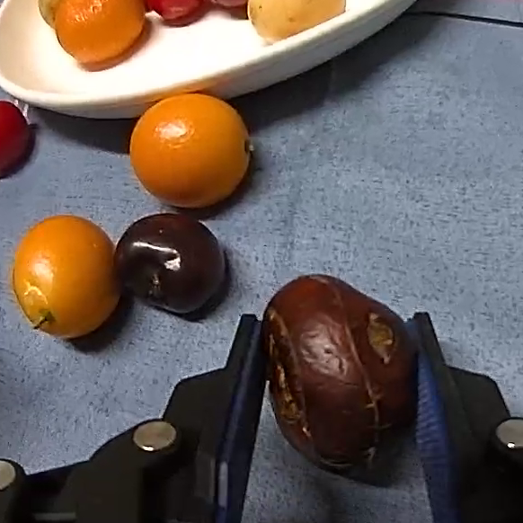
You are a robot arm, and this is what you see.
Operator: In the image, should the white plate at (203,73) move up or down to reach the smaller orange fruit at (66,275)?
(1) down (2) up
Robot: 1
Operator: Do you think the wrinkled dark brown fruit at (338,387) is too wide for the gripper fingers if they open to 0.07m?
(1) Yes (2) No
Robot: 2
Operator: Identify the direction, left or right, in which the dark plum at (172,261) must move to be horizontally centred in the picture.
(1) right (2) left
Robot: 1
Operator: With respect to the camera, is the wrinkled dark brown fruit at (338,387) moved farther or closer when it's brought to the smaller orange fruit at (66,275)?
(1) farther (2) closer
Robot: 1
